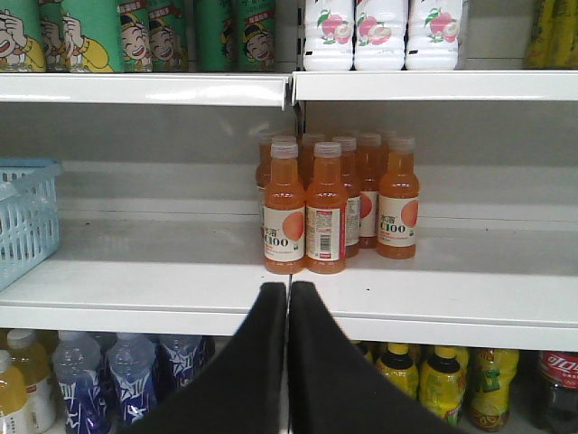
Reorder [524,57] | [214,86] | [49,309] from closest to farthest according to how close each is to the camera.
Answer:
[214,86]
[49,309]
[524,57]

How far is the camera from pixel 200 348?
803 mm

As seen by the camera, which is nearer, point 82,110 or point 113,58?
point 113,58

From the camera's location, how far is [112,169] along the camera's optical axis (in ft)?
2.974

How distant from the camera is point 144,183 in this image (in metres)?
0.907

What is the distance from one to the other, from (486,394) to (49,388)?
2.406ft

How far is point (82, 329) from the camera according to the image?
0.597 meters

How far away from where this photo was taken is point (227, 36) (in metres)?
0.759

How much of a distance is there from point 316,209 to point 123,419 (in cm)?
46.4

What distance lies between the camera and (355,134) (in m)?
0.767

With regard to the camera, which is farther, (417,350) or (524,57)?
(524,57)

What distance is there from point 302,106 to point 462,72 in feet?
1.343

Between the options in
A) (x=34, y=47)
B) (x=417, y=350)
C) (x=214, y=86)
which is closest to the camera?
(x=214, y=86)

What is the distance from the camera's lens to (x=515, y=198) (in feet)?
2.798

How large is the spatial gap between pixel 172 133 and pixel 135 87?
0.386 meters

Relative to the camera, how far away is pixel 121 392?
28.03 inches

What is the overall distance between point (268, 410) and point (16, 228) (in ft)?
2.282

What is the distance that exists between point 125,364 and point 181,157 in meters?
0.393

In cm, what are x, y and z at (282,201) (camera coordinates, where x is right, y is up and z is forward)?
(-0.6, 0.4, 64.9)

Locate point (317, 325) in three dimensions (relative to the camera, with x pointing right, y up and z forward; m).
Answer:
(0.006, -0.025, 0.091)

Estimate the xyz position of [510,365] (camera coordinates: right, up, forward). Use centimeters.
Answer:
(36.2, -26.1, 72.6)

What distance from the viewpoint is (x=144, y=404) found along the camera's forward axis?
0.724 meters

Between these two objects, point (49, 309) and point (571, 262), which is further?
point (571, 262)
